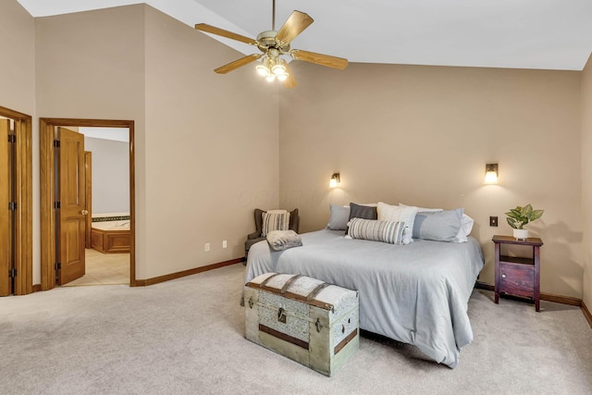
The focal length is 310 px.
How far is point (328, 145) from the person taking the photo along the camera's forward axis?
4859mm

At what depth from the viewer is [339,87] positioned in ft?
15.4

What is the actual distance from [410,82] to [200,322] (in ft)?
12.4

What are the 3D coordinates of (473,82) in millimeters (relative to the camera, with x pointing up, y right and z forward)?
(1367, 2111, 3684)

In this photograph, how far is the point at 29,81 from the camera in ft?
11.3

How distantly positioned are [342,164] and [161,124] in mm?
2577

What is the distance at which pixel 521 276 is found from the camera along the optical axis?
3098mm

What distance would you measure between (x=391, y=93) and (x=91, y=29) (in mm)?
3782

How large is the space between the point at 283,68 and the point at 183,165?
2.17m

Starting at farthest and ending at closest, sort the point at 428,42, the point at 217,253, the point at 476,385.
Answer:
the point at 217,253
the point at 428,42
the point at 476,385

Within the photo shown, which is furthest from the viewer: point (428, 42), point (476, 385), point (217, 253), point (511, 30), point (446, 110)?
point (217, 253)

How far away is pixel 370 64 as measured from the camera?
14.4ft

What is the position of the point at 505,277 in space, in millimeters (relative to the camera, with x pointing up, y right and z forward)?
(-816, 2148, 3170)

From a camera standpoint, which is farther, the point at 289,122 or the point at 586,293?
the point at 289,122

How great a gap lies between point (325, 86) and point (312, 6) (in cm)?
183

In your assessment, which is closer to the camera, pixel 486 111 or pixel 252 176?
pixel 486 111

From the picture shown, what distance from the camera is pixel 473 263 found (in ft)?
9.87

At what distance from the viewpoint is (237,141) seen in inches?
192

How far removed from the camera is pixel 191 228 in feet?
14.1

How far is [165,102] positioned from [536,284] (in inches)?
181

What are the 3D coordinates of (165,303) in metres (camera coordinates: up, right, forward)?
(-1.11, -1.36, 3.22)

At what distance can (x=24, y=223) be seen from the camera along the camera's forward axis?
3449 mm

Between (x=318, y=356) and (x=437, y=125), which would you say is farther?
(x=437, y=125)
